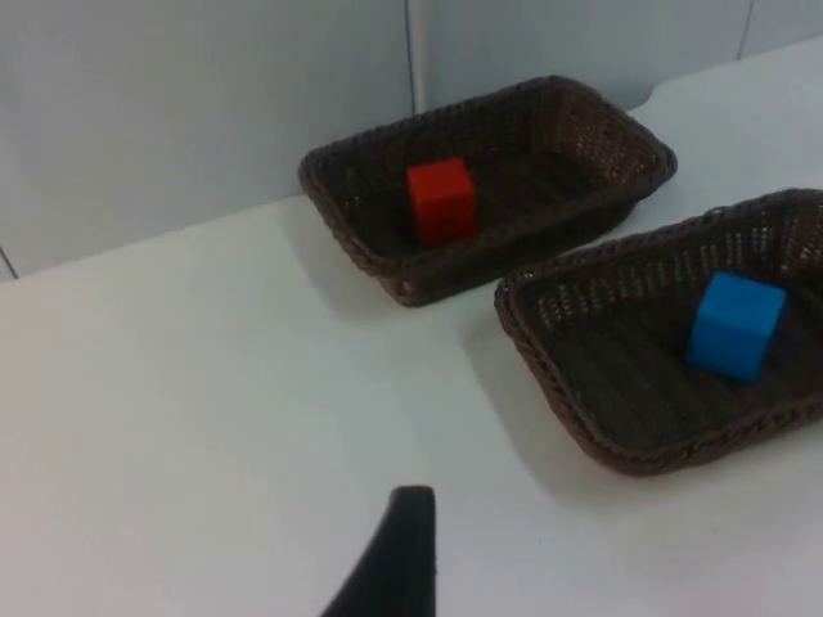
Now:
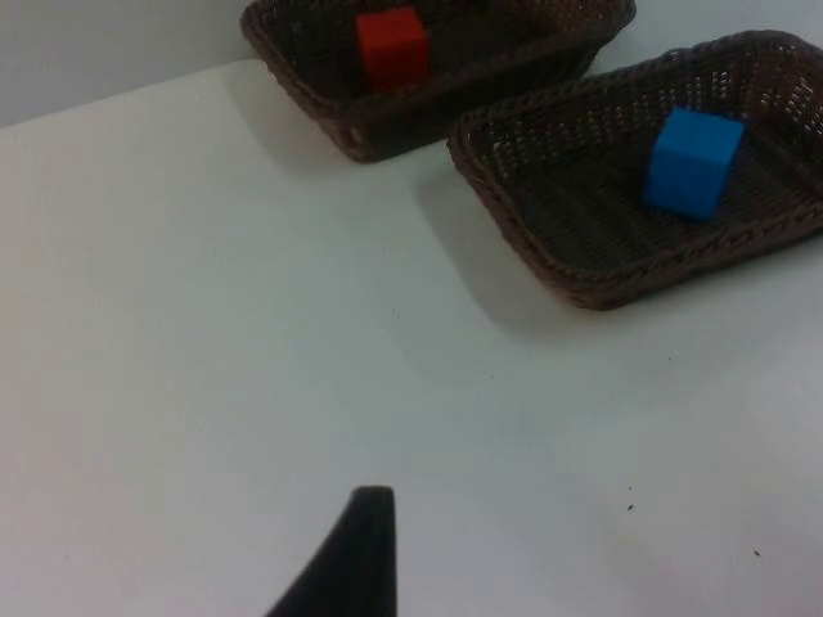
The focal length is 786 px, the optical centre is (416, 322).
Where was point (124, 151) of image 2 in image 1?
[185, 289]
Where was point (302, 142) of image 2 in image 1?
[354, 282]
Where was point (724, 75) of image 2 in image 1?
[764, 230]
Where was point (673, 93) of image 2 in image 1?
[714, 248]
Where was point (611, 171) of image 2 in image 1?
[653, 325]
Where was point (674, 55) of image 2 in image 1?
[716, 214]
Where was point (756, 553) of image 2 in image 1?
out of view
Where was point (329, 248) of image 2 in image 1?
[379, 397]
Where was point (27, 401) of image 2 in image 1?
[90, 556]
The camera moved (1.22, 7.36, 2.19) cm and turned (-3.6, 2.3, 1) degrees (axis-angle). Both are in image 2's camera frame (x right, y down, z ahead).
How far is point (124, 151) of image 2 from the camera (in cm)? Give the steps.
Match in image 1: (185, 289)
Lens distortion: small
With the camera's turn undone = (185, 289) rotated by (3.6, -2.3, -1) degrees = (148, 243)
Shift in y = 243 - 151 = 92 px
Pixels from centre = 243 - 322 = -79 px
Depth = (focal length * move down - pixels from centre * move ahead) / shift = (786 * 7.36 - (-79) * 2.19) / 92 = (5784.96 - (-173.01)) / 92 = 5957.97 / 92 = 64.8 cm
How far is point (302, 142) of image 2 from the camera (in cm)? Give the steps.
Match in image 1: (354, 282)
Lens distortion: small
With the camera's turn undone = (354, 282) rotated by (3.6, -2.3, -1) degrees = (321, 233)
Shift in y = 233 - 142 = 91 px
Pixels from centre = 233 - 322 = -89 px
Depth = (focal length * move down - pixels from centre * move ahead) / shift = (786 * 7.36 - (-89) * 2.19) / 91 = (5784.96 - (-194.91)) / 91 = 5979.87 / 91 = 65.7 cm
